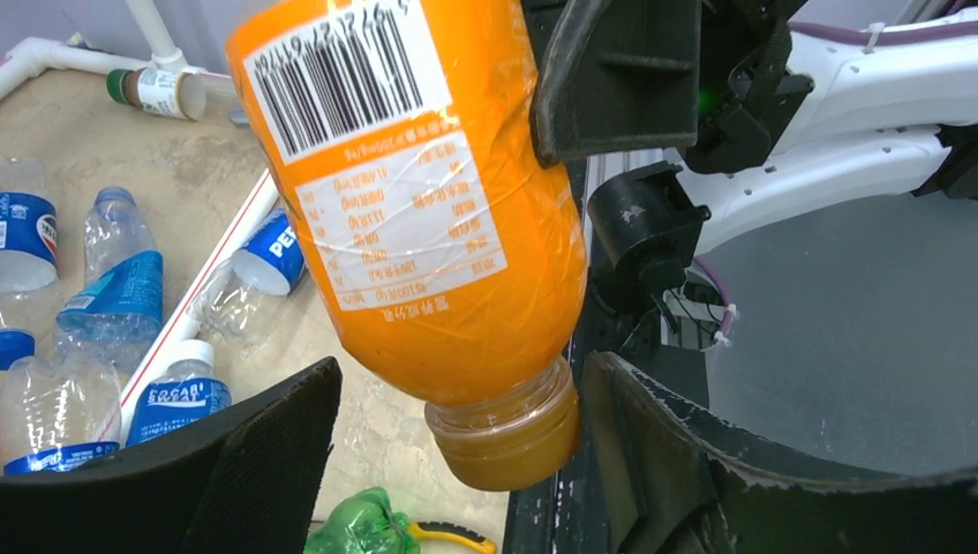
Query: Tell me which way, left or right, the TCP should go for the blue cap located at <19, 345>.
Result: left
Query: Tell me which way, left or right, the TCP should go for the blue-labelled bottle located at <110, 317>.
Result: left
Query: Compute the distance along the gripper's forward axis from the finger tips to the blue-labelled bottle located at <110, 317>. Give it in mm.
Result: 164mm
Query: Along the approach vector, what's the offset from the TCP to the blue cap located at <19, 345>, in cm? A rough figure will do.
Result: 14cm
